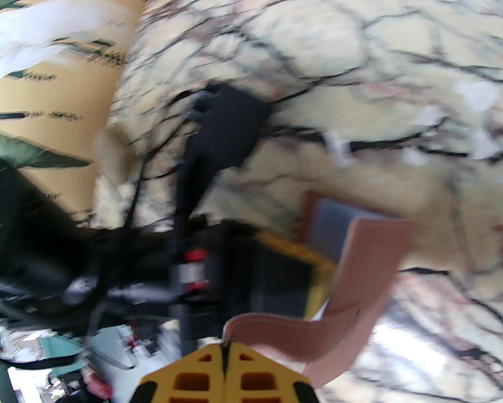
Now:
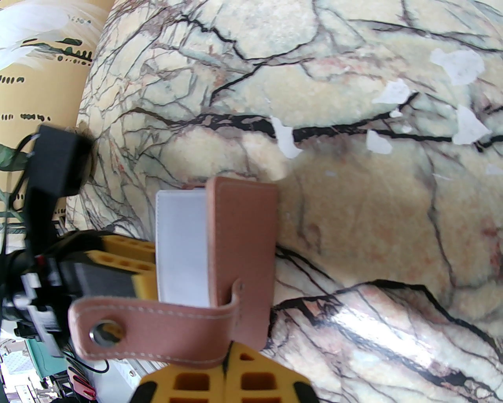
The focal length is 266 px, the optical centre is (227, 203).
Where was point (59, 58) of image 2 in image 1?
[92, 58]
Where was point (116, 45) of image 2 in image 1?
[156, 50]
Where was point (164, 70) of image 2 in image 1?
[214, 79]
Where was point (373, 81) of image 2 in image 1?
[412, 105]
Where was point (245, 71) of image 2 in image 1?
[300, 87]
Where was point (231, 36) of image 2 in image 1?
[287, 53]
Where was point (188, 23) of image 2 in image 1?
[238, 36]
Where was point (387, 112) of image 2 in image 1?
[422, 132]
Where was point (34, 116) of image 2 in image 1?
[66, 114]
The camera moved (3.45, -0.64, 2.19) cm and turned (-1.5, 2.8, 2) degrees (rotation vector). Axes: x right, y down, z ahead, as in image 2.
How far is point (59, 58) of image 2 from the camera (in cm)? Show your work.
Match in image 1: (92, 58)
Lens distortion: too large to triangulate
Estimated depth ≈ 43.5 cm
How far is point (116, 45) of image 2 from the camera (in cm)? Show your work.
Match in image 1: (156, 50)
Lens distortion: too large to triangulate
Estimated depth ≈ 34.6 cm
